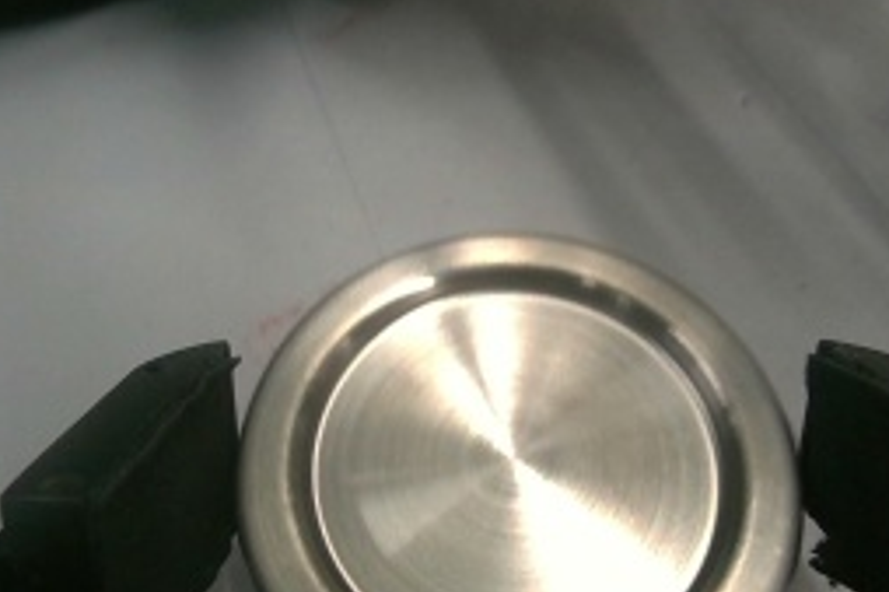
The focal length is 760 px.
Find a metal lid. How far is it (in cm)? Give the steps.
Position in the image: (519, 520)
Opposite edges: (243, 499), (796, 499)
Apparent size = 796 - 243 = 553 px
True size ~ 5.9 cm
Depth = focal length * true size / apparent size = 760 * 5.9 / 553 = 8.1 cm
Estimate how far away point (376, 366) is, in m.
0.09
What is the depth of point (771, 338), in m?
0.13
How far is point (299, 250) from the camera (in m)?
0.14
